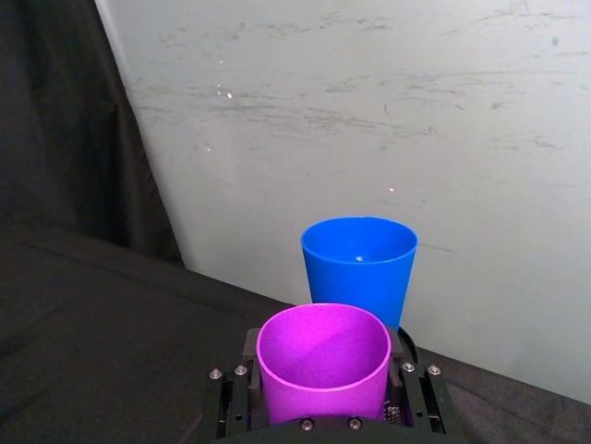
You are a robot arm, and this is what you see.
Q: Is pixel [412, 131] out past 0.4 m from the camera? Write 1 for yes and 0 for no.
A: 1
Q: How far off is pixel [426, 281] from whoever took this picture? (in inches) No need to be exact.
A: Pixel [426, 281] sits about 24 in away.
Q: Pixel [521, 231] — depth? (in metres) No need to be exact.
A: 0.50 m.
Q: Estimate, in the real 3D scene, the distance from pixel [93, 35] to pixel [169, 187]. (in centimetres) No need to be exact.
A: Around 35 cm.
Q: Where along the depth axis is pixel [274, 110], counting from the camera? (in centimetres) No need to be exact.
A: It's roughly 63 cm from the lens.
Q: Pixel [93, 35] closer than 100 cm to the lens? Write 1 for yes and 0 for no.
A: 1
